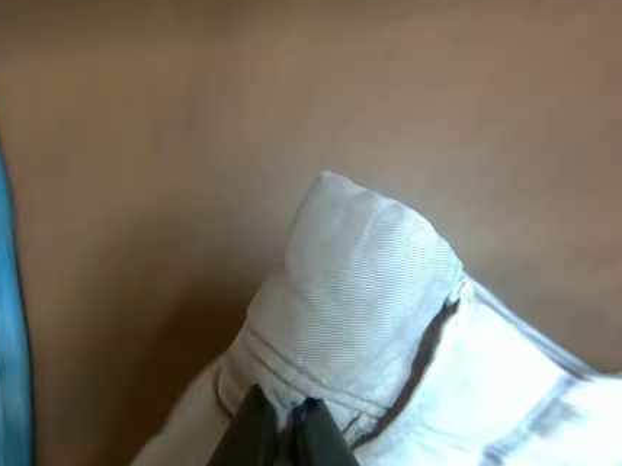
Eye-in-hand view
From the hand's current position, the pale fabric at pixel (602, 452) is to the right.
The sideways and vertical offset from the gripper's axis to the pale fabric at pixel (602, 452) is 0.156 m right and 0.121 m down.
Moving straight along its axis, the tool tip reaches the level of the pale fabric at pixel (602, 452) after 0.090 m.
